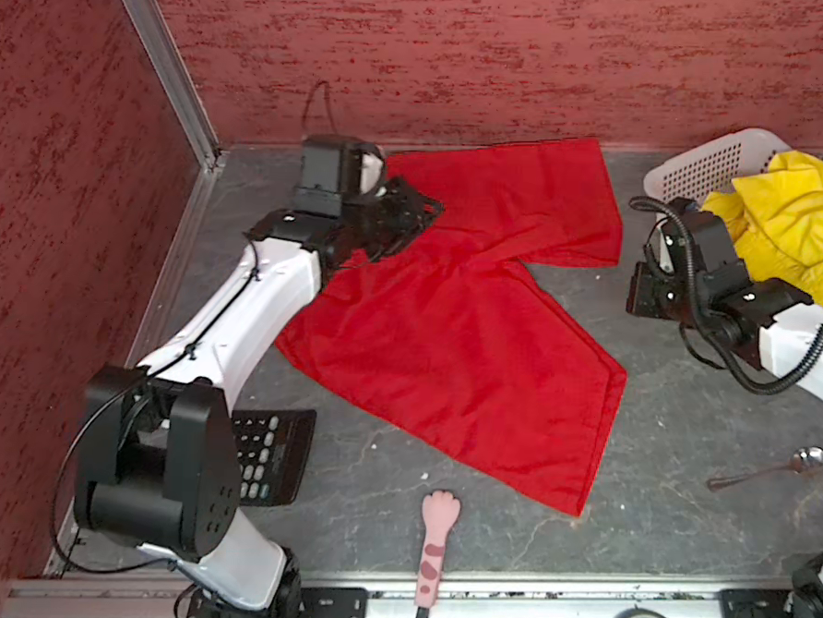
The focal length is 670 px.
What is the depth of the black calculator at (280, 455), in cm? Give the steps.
Actual size ≈ 12.1 cm
Edge pixels: (280, 407), (280, 503)
Size in pixels = 503 - 407 = 96 px
Distance from the camera = focal length * actual size / size in pixels = 670 * 12.1 / 96 = 84.4 cm
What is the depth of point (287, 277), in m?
0.581
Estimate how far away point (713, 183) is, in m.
1.149
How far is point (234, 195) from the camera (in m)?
1.162
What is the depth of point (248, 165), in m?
1.221
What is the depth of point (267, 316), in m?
0.550
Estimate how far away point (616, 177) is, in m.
1.223
